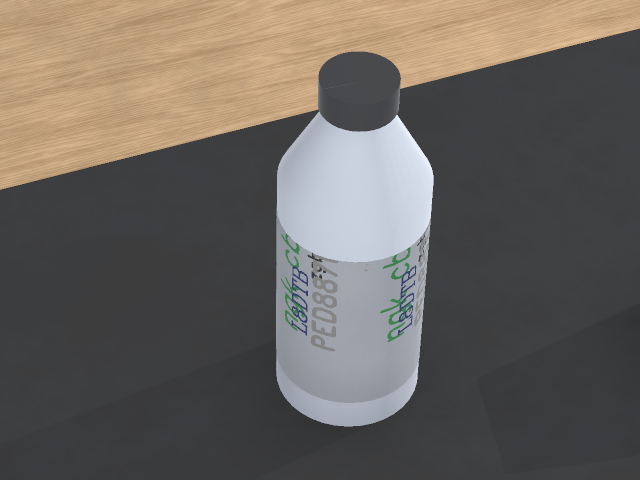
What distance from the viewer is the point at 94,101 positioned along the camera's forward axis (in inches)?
74.28

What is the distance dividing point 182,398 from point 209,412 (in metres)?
0.01

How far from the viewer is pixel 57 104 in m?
1.88

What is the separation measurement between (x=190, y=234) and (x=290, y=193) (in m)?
0.16

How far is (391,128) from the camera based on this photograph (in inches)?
27.69

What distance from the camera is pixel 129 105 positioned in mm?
1883

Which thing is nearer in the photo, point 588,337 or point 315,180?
point 315,180

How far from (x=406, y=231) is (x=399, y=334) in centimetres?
5.7

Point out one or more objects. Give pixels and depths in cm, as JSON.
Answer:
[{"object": "bottle", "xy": [352, 249], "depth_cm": 71.5}]

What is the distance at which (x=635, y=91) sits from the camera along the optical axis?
0.94 metres

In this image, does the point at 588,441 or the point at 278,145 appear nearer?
the point at 588,441

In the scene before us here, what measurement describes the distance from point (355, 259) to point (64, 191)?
214 millimetres

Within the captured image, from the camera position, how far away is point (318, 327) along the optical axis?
29.51 inches

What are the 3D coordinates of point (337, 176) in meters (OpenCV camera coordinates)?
(0.006, -0.023, 0.703)

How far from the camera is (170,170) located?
0.90 metres

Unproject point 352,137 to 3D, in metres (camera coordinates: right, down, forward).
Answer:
(0.012, -0.037, 0.698)

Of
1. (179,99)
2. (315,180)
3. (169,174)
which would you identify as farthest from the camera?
(179,99)

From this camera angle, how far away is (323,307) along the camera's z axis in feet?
2.43
